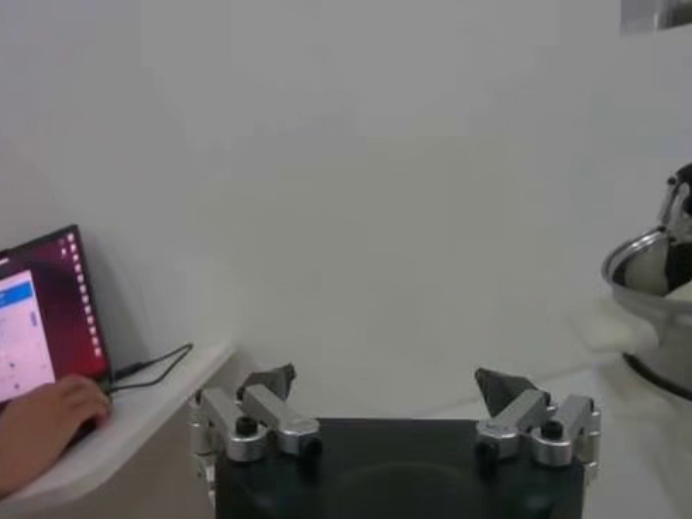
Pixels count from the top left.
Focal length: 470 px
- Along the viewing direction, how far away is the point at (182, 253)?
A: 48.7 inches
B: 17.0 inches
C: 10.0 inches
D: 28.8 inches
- D
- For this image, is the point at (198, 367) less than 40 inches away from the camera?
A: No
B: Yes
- B
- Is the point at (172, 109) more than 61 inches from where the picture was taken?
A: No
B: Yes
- A
